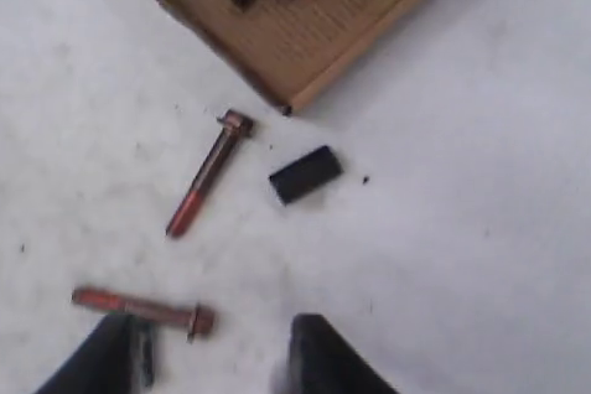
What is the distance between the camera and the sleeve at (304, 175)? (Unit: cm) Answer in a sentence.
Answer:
The distance between the lens and the sleeve at (304, 175) is 29.4cm.
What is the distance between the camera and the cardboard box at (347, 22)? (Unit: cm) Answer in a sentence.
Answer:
The distance between the lens and the cardboard box at (347, 22) is 30.5cm.
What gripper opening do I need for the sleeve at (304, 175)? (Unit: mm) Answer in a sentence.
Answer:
The width of the sleeve at (304, 175) is 17mm.
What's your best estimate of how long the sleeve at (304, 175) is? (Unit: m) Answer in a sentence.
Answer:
The overall length of the sleeve at (304, 175) works out to 0.033m.
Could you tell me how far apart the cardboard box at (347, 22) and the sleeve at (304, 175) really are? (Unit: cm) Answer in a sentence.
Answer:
The sleeve at (304, 175) lies at a distance from the cardboard box at (347, 22) of about 8.1cm.
